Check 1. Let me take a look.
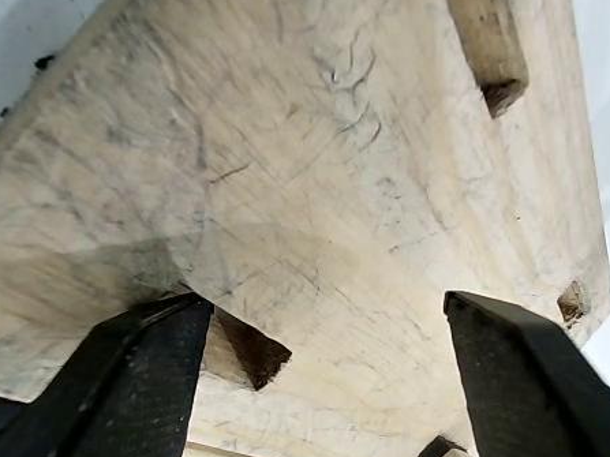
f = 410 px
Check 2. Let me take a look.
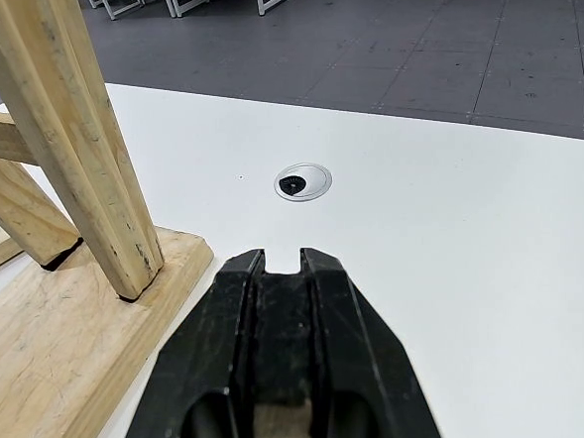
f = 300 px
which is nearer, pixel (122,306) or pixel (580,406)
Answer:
Pixel (580,406).
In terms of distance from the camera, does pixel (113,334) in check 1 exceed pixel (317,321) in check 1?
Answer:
No.
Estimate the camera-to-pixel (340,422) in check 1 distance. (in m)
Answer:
0.126 metres.
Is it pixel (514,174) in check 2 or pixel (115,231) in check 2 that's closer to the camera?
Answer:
Pixel (115,231) in check 2.
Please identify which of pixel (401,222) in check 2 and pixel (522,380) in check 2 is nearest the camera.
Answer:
Pixel (522,380) in check 2.
